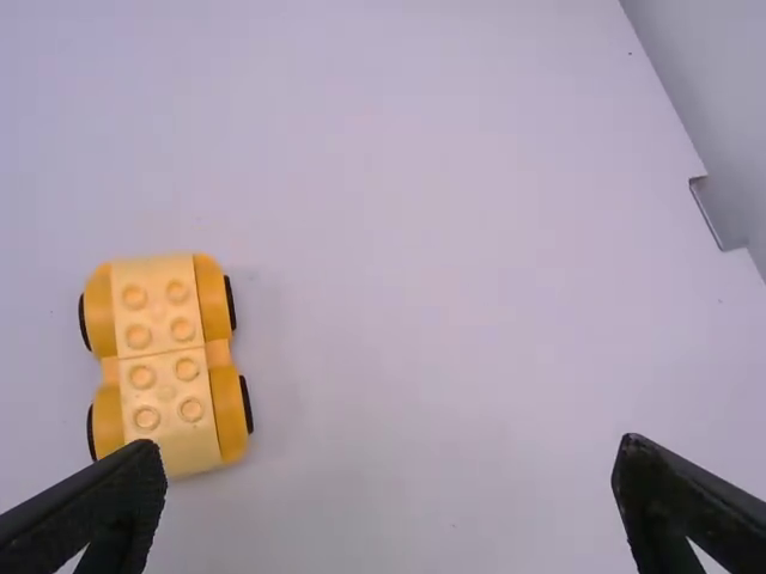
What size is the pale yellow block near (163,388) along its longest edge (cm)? 4.8
